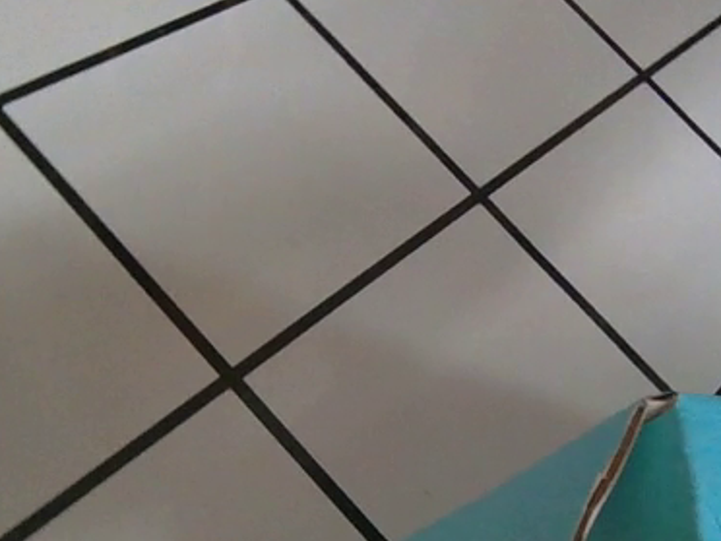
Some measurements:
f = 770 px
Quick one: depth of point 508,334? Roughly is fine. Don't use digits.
twenty-three centimetres

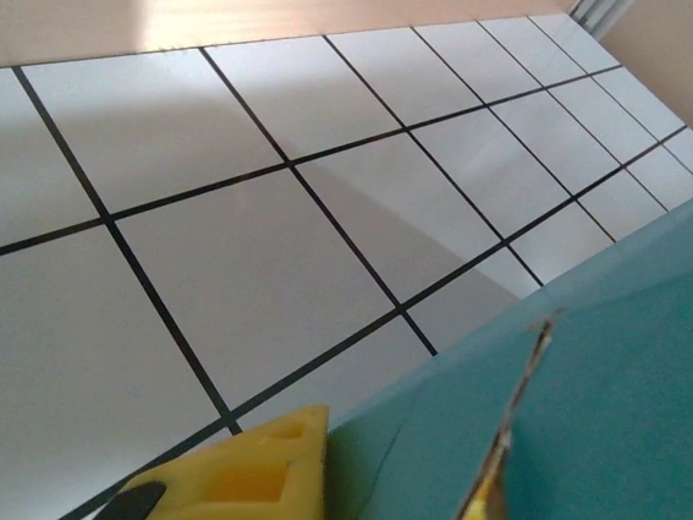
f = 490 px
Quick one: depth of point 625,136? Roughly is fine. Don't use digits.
forty-six centimetres

